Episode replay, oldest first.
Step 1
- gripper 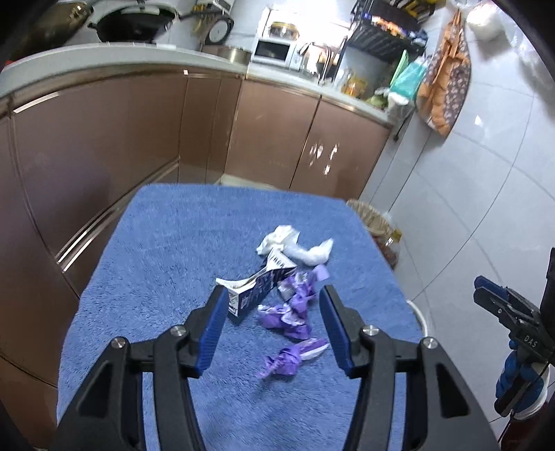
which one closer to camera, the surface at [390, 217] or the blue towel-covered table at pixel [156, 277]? It looks like the blue towel-covered table at pixel [156, 277] is nearer.
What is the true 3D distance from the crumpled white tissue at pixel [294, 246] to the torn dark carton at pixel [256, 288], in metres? Around 0.122 metres.
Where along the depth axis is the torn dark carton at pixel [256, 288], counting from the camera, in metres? Around 0.273 metres.
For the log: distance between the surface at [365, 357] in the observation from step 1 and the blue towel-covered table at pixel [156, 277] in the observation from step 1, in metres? Around 0.305 metres.
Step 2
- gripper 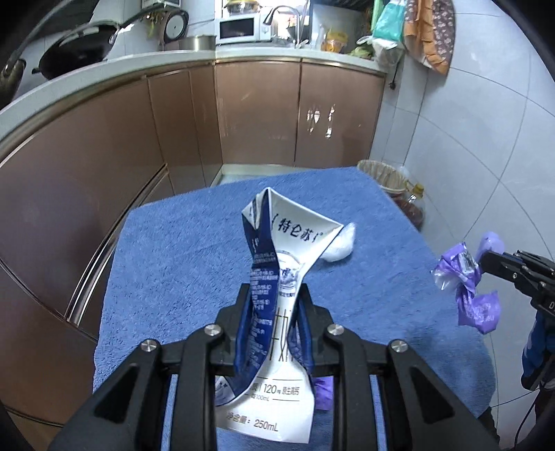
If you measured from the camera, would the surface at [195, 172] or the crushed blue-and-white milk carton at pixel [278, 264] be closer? Going with the crushed blue-and-white milk carton at pixel [278, 264].
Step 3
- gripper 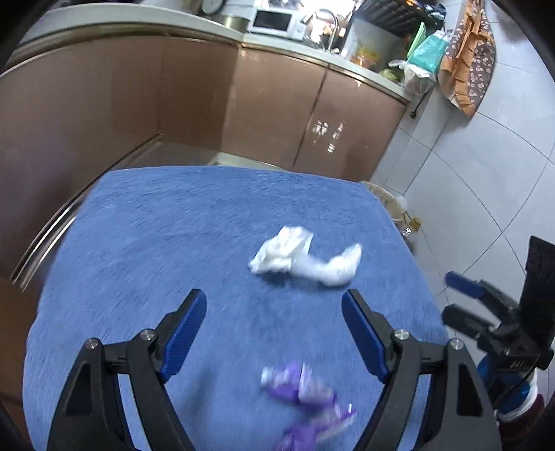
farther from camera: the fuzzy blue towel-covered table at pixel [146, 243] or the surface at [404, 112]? It's the surface at [404, 112].
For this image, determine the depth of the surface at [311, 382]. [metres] Its depth is about 0.144 metres.
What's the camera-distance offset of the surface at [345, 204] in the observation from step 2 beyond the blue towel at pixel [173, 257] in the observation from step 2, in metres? The surface at [345, 204] in the observation from step 2 is 0.099 metres farther back.
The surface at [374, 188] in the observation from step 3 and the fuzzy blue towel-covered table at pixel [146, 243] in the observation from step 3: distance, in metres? That's roughly 1.013 metres.
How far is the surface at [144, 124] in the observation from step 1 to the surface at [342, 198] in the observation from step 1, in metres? About 1.210 metres, straight-line.
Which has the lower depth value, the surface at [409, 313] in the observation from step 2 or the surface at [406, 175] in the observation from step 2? It looks like the surface at [409, 313] in the observation from step 2 is nearer.
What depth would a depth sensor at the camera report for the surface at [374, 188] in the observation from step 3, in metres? Around 0.964 metres.
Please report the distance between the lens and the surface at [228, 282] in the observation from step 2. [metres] That's 0.288 metres.
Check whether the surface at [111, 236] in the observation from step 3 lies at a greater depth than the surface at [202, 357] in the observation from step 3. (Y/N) Y.
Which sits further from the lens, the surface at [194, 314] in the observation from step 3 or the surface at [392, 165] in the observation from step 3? That would be the surface at [392, 165] in the observation from step 3.
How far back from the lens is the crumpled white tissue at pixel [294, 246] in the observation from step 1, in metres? Roughly 0.368 metres from the viewpoint.
